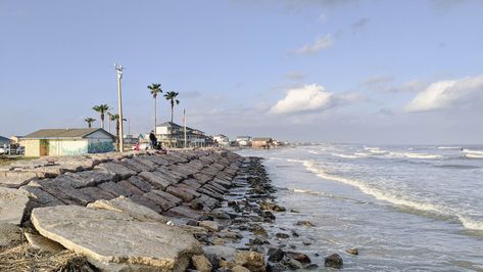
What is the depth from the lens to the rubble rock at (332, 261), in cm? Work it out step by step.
Edges: (324, 260), (343, 260)
Physical size across the view ≈ 34.2 cm
Apparent size = 343 − 324 = 19 px
Focal length ≈ 440 px
Distance from the camera = focal length × physical size / apparent size = 440 × 34.2 / 19 = 792.0 cm
